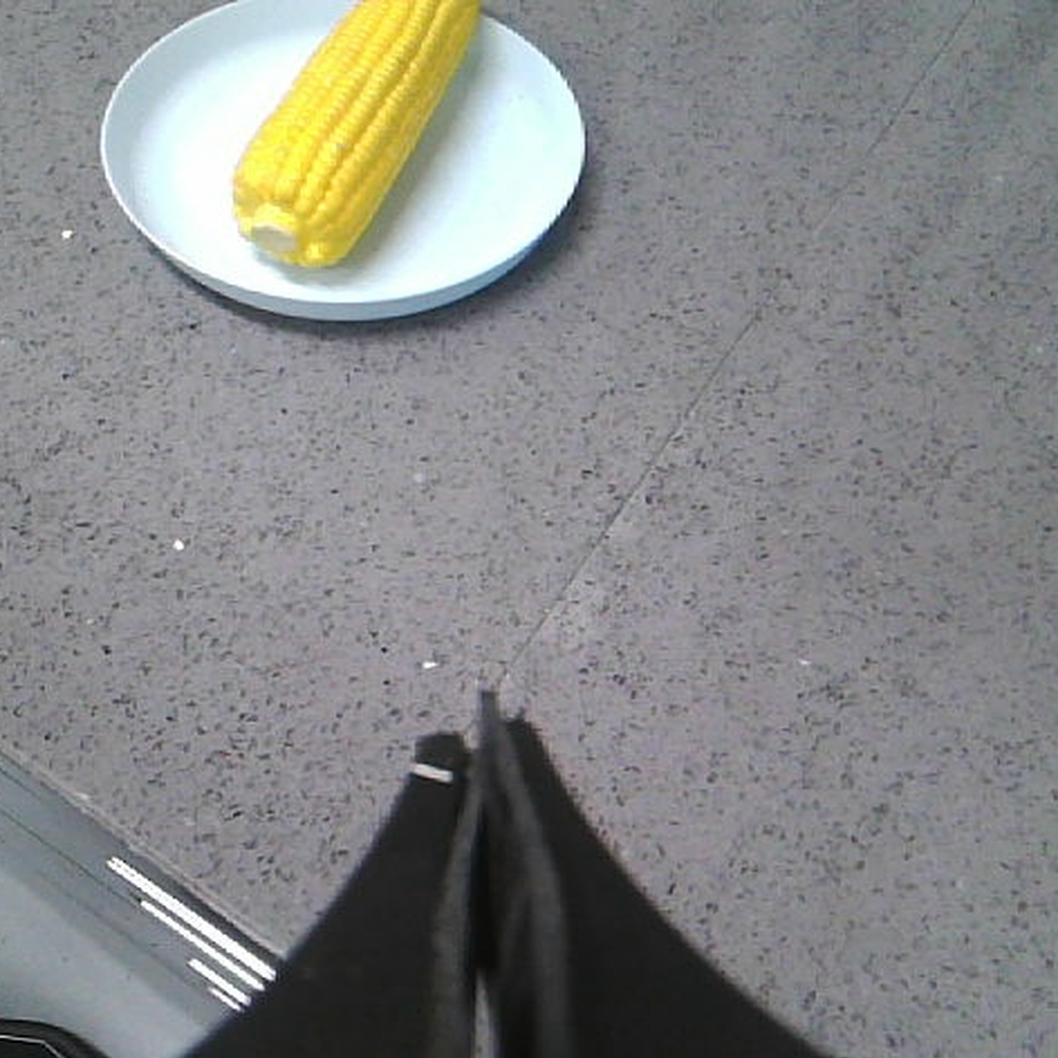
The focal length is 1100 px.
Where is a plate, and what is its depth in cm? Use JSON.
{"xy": [487, 180], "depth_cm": 44.3}
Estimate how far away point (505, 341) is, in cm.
40.1
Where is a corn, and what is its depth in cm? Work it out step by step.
Location: (319, 169)
Opposite edges: (295, 82), (412, 149)
Apparent span = sqrt((412 - 295)**2 + (149 - 82)**2) = 135 px
Actual span ~ 4.7 cm
Depth = focal length * actual span / apparent span = 1100 * 4.7 / 135 = 38.3 cm
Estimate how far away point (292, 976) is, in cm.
7.2
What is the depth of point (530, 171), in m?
0.441
